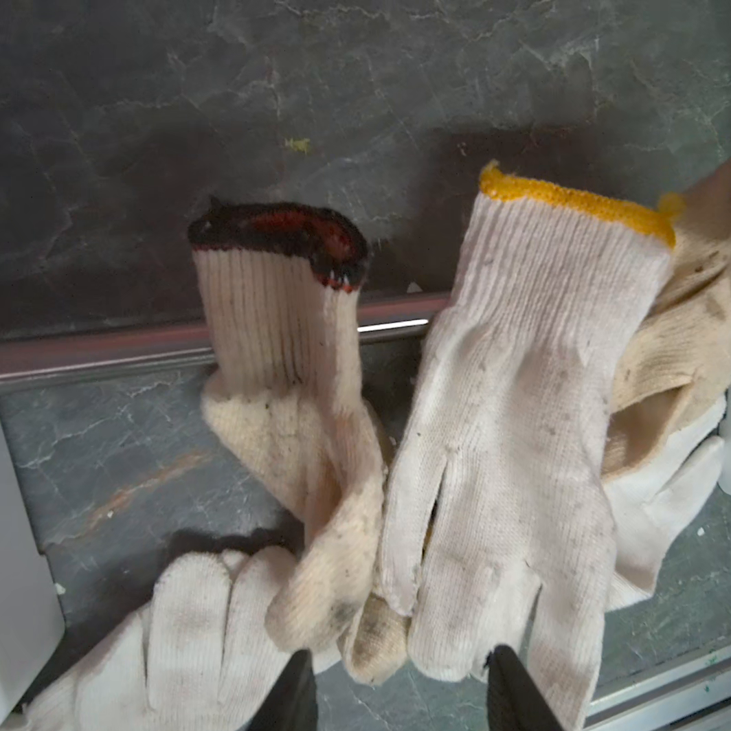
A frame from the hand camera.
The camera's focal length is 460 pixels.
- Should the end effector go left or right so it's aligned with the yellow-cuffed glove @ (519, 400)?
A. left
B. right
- B.
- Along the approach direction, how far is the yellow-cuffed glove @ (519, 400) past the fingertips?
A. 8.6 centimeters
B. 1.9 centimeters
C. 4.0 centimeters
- A.
